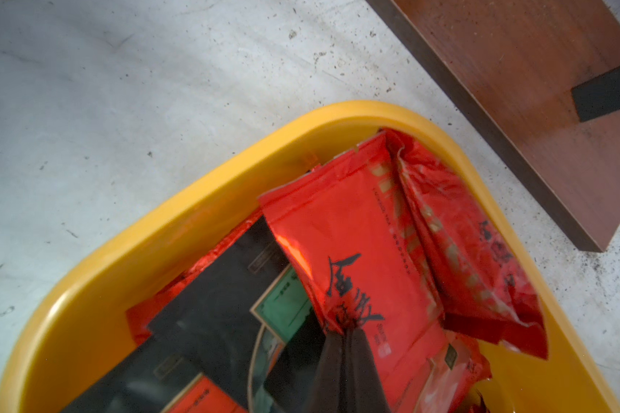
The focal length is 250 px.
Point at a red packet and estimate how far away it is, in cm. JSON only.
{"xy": [337, 216], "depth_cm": 9.0}
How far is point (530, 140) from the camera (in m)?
0.169
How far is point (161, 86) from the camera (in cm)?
13.4
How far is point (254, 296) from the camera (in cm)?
9.0
